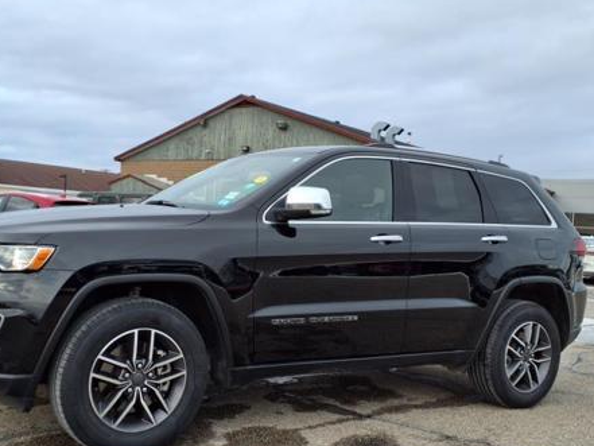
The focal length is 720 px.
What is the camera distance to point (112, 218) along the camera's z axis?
376cm

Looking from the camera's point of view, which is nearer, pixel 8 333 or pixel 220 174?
pixel 8 333

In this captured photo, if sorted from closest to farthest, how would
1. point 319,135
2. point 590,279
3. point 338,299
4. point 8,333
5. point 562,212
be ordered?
point 8,333
point 338,299
point 562,212
point 590,279
point 319,135

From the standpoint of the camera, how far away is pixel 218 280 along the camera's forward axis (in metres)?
3.86

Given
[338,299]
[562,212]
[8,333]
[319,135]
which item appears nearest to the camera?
[8,333]

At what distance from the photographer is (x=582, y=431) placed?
15.6 ft

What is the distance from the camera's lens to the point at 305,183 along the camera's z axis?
4345 millimetres

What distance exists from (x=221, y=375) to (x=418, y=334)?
1.39 meters

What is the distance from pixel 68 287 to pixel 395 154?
92.6 inches

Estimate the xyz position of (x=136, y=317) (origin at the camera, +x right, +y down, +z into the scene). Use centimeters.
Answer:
(-81, 48, 359)

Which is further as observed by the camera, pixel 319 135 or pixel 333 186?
pixel 319 135

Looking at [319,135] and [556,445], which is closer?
[556,445]

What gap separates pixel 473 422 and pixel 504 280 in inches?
39.0

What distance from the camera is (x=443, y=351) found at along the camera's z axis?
4.84m

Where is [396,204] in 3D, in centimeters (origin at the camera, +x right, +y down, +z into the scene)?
(64, -12, 470)

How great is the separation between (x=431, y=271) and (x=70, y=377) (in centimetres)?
238

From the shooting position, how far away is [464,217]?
199 inches

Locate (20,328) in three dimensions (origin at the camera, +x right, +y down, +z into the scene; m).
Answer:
(-1.32, 0.50, 3.37)

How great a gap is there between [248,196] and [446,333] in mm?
1669

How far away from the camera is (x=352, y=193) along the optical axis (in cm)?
455

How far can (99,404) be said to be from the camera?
11.7 ft

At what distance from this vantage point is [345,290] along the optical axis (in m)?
4.29

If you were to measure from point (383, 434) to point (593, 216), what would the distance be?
3829cm
